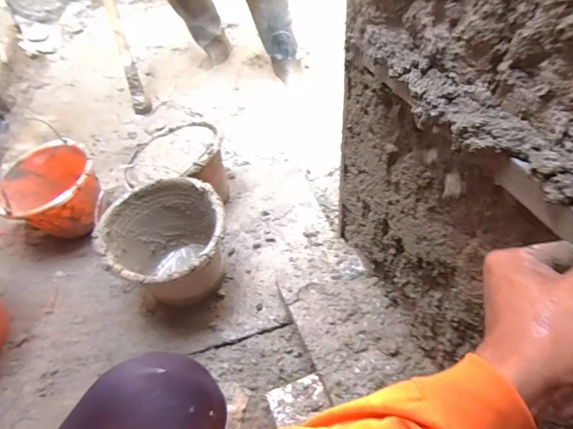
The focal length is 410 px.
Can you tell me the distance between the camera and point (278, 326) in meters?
0.779

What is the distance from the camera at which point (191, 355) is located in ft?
2.487

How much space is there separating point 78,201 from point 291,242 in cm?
50.2

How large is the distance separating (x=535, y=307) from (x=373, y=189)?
15.89 inches

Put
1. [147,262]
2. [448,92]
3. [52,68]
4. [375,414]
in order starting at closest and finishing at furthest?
[375,414] → [448,92] → [147,262] → [52,68]

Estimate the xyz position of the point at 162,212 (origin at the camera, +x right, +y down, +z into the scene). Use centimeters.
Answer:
(-26.5, -0.4, 86.7)

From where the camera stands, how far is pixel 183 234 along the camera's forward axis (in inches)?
35.98

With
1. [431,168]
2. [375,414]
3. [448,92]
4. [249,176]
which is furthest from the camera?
[249,176]

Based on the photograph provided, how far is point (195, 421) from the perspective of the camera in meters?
0.283

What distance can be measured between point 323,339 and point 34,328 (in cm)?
61.7

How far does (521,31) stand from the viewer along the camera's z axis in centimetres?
30.1

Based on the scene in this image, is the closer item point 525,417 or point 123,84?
point 525,417

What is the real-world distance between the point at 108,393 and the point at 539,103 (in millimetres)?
385

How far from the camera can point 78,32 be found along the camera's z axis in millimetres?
1836

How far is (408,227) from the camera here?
55.8cm

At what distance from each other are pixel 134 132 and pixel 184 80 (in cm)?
28.4

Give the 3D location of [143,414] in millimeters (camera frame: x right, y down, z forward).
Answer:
(-97, 136, 275)

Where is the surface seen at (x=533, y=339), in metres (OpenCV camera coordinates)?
(0.135, 0.068, 0.220)

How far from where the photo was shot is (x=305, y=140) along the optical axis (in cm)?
116.7

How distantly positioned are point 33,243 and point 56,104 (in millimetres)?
691

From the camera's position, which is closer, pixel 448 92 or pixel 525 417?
pixel 525 417

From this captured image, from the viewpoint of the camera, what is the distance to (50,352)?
0.817 meters

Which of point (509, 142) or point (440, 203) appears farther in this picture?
point (440, 203)
